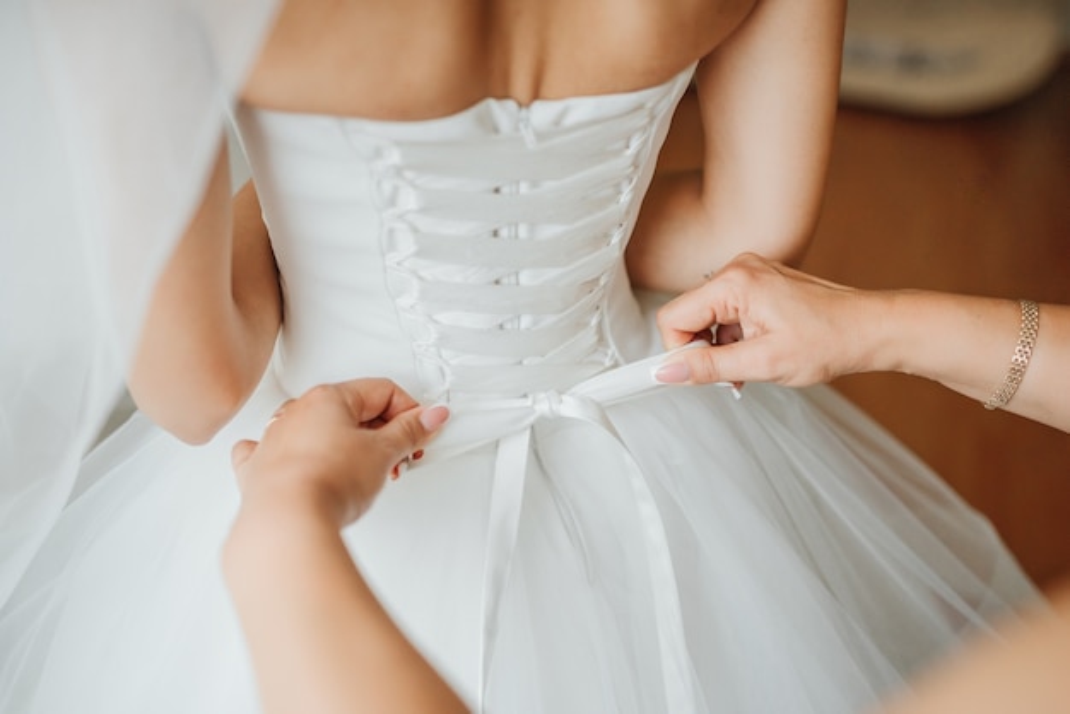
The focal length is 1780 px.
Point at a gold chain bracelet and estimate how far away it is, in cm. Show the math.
Location: (1019, 356)
Edge pixels: (999, 407), (1036, 304)
Span in the image = sqrt((1036 - 999)^2 + (407 - 304)^2) = 109 px
Actual span: about 7.4 cm
Distance = focal length * actual span / span in the image = 1780 * 7.4 / 109 = 120.8 cm
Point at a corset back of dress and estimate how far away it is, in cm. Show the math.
Location: (460, 241)
Edge pixels: (279, 262), (634, 221)
Span in the image = sqrt((634 - 279)^2 + (262 - 221)^2) = 357 px
Actual span: about 22.9 cm
Distance = focal length * actual span / span in the image = 1780 * 22.9 / 357 = 114.2 cm
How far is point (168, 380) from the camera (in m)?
1.07
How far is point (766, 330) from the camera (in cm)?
119.2
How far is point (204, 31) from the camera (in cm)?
96.4
